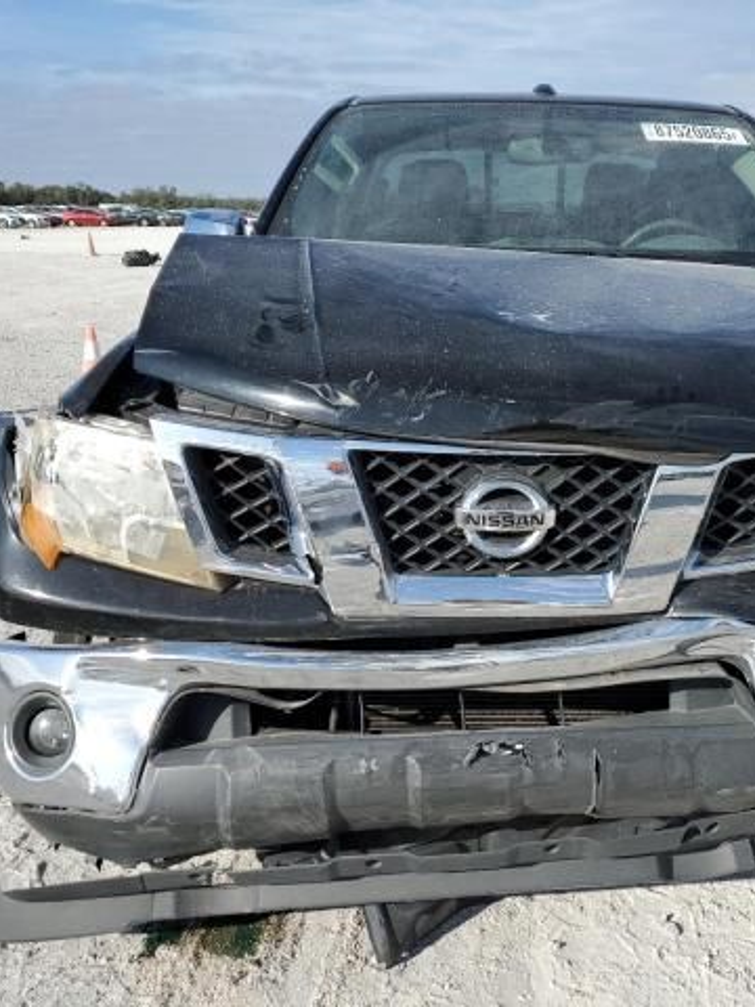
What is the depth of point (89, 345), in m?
8.781
